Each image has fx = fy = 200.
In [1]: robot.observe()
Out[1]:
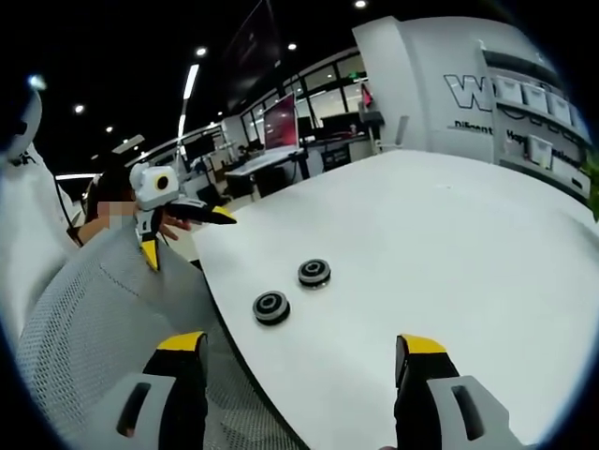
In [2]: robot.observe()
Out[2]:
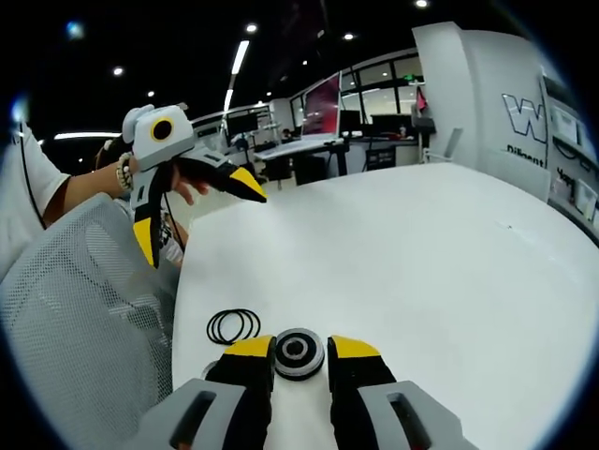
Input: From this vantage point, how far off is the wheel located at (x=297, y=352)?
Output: About 0.128 m.
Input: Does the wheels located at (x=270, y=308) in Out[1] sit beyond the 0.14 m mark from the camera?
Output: Yes.
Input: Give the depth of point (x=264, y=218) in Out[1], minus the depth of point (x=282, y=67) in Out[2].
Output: -2.236 m.
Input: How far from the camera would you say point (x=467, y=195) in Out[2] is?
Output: About 0.345 m.
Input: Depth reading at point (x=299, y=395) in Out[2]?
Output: About 0.111 m.
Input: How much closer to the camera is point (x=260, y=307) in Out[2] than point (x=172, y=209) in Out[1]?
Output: 0.102 m.
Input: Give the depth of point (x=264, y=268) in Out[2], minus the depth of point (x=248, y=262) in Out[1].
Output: -0.079 m.
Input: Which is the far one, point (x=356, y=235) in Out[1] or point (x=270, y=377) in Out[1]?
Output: Point (x=356, y=235) in Out[1].
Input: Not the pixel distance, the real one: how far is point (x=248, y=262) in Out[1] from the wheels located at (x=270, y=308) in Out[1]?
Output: About 0.131 m.
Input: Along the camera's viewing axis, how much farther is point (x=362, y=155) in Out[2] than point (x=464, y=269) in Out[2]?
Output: About 1.421 m.
